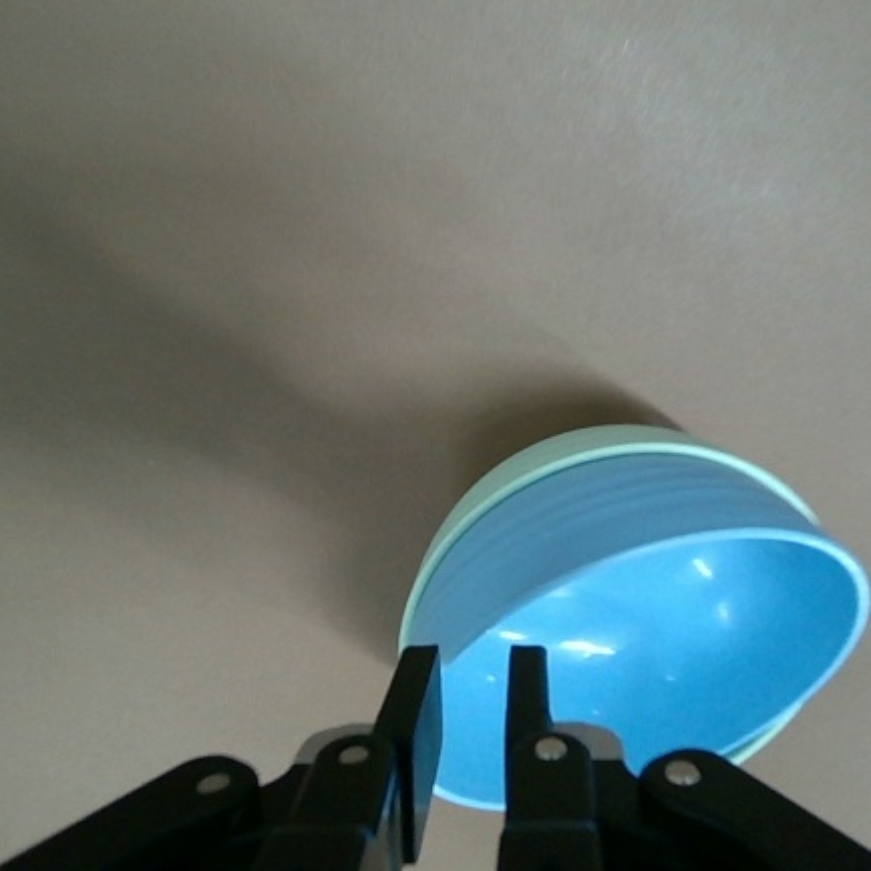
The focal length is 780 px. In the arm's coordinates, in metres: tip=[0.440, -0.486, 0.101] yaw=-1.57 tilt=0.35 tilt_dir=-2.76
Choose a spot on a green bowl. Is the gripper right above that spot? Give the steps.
Green bowl: pixel (550, 455)
Where the gripper would land: (468, 620)
Offset right in the picture ≈ 0.026 m
Offset up in the picture ≈ 0.023 m
Picture right, in the arm's axes = (cos(yaw), sin(yaw)) = (cos(-1.57), sin(-1.57)) = (0.001, -1.000)
Picture up, in the arm's axes = (-sin(yaw), cos(yaw)) = (1.000, 0.001)
Move = offset right · picture right + offset up · picture up = 0.026 · (0.001, -1.000) + 0.023 · (1.000, 0.001) = (0.023, -0.026) m
Target = tip + move = (0.440, -0.486) + (0.023, -0.026) = (0.463, -0.512) m
Length of the move = √(0.023² + (-0.026)²) = 0.035 m
Lined up (within 0.02 m)? 0.035 ≥ 0.02, so no
